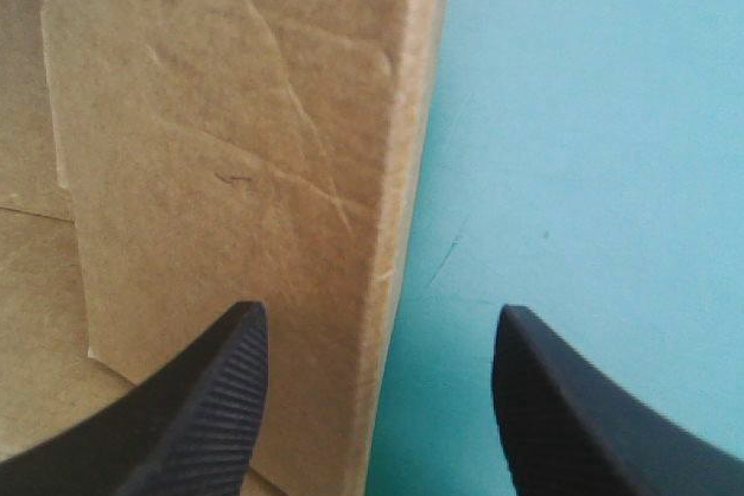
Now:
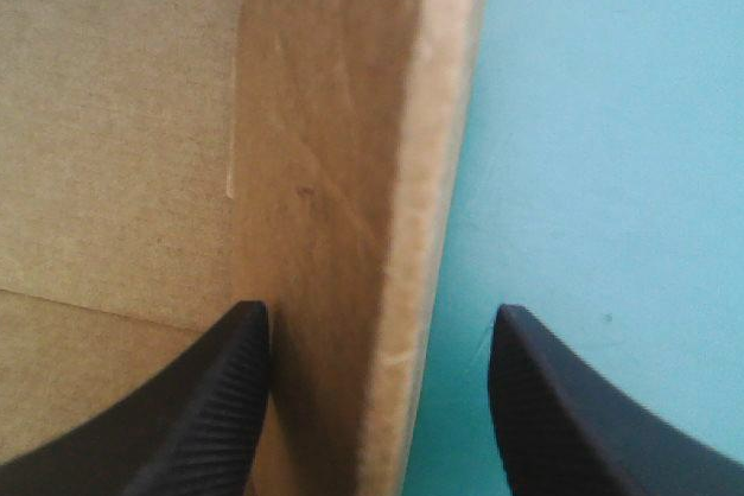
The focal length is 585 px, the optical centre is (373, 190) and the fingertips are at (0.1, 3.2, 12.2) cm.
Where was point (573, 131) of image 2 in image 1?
[522, 92]
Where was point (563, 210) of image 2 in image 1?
[512, 153]
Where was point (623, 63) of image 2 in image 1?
[562, 40]
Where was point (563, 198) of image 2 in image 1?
[512, 144]
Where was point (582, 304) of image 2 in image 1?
[526, 224]
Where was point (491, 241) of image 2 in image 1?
[455, 177]
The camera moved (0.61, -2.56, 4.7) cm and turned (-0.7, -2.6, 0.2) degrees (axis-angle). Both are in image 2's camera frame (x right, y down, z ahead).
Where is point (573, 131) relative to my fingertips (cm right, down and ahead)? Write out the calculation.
Same point in image 1: (522, 92)
Lens distortion: small
Corrected for the turn = (522, 92) rotated by (0.7, 2.6, -0.2) degrees = (551, 83)
Shift in y = 83 - 131 = -48 px
Pixels from centre = 83 - 190 = -107 px
Depth = (focal length * move down - pixels from centre * move ahead) / shift = (585 * (-2.56) - (-107) * 4.7) / (-48) = (-1497.6 - (-502.9)) / (-48) = -994.7 / (-48) = 20.7 cm
Right of the camera = (x - centre x) * depth / focal length = (573 - 373) * 20.7 / 585 = 7.1 cm
Down from the camera = (y - centre y) * depth / focal length = (131 - 190) * 20.7 / 585 = -2.1 cm
From the fingertips = (right, down, depth) - fingertips = (7.1, -2.1, 20.7) - (0.1, 3.2, 12.2) = (7.0, -5.3, 8.5) cm
Is that point where the fingertips would close? no
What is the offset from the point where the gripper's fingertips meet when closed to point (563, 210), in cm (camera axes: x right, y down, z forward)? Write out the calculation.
Same point in image 1: (512, 153)
Lens distortion: small
Corrected for the turn = (512, 153) rotated by (0.7, 2.6, -0.2) degrees = (540, 145)
Shift in y = 145 - 210 = -65 px
Pixels from centre = 145 - 190 = -45 px
Depth = (focal length * move down - pixels from centre * move ahead) / shift = (585 * (-2.56) - (-45) * 4.7) / (-65) = (-1497.6 - (-211.5)) / (-65) = -1286.1 / (-65) = 19.8 cm
Right of the camera = (x - centre x) * depth / focal length = (563 - 373) * 19.8 / 585 = 6.4 cm
Down from the camera = (y - centre y) * depth / focal length = (210 - 190) * 19.8 / 585 = 0.7 cm
From the fingertips = (right, down, depth) - fingertips = (6.4, 0.7, 19.8) - (0.1, 3.2, 12.2) = (6.3, -2.5, 7.6) cm
Is that point where the fingertips would close? no
